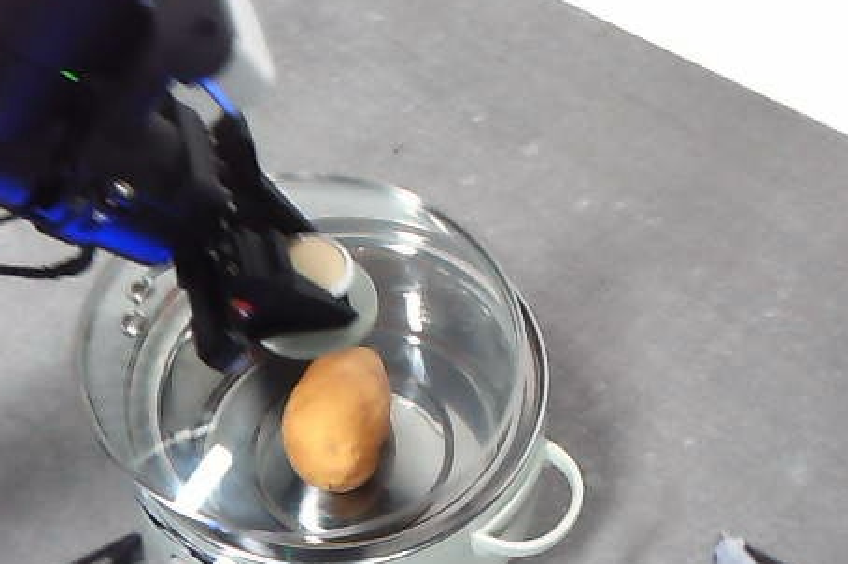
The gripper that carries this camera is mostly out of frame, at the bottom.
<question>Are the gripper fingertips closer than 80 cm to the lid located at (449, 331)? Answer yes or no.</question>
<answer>Yes.</answer>
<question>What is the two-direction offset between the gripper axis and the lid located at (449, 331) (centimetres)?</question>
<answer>Right: 1.2 cm, down: 8.9 cm.</answer>
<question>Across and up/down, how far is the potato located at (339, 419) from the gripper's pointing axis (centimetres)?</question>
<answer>Left: 5.5 cm, down: 12.1 cm.</answer>
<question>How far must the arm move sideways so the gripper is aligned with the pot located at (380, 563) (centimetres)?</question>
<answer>Left: 2.6 cm.</answer>
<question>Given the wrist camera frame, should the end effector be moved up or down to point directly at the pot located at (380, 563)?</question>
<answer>Down.</answer>
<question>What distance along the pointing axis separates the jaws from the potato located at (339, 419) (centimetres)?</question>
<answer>Approx. 34.2 cm.</answer>
